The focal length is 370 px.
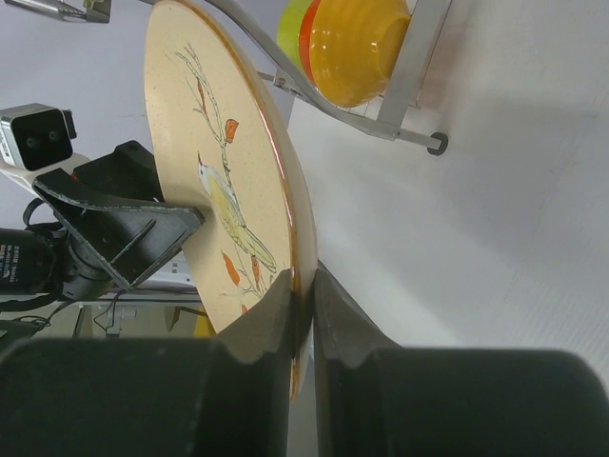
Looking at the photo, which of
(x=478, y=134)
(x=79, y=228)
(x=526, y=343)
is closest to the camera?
(x=79, y=228)

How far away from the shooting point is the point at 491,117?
331mm

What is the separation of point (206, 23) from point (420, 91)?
0.33 m

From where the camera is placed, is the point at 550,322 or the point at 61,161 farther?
the point at 61,161

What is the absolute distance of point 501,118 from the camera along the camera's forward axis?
321 millimetres

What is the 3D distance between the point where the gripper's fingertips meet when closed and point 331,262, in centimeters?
42.5

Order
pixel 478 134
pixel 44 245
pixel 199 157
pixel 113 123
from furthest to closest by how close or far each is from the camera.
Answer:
pixel 113 123 > pixel 478 134 > pixel 44 245 > pixel 199 157

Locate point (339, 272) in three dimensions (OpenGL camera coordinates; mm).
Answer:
(50, -58, -548)

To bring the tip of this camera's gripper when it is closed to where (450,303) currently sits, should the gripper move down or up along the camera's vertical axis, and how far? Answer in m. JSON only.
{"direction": "down", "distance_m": 0.049}

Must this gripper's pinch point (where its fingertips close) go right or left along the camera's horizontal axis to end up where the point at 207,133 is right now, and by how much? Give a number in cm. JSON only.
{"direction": "left", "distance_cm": 5.2}

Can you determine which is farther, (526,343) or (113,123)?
(113,123)

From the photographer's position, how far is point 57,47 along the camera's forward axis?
0.66 m

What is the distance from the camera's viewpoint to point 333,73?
1.122 feet

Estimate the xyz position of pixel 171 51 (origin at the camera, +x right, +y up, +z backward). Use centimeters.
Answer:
(-6.8, 9.3, -18.9)

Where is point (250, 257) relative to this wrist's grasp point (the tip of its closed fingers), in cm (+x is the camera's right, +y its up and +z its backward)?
(-2.8, 0.5, -5.0)

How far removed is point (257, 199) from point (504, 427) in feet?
0.50

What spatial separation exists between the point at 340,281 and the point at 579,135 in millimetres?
346

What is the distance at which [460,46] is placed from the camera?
37.4 cm

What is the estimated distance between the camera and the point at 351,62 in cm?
33.2

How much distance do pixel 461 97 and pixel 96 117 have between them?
0.67 meters

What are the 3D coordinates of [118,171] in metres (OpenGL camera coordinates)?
(-0.150, 0.049, -0.296)

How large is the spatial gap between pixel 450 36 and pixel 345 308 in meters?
0.39

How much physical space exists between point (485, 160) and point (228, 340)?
325 mm

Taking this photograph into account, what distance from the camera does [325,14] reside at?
0.32 m

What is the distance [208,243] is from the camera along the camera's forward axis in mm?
249

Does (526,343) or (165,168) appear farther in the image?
(526,343)

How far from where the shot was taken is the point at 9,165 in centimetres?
27.9
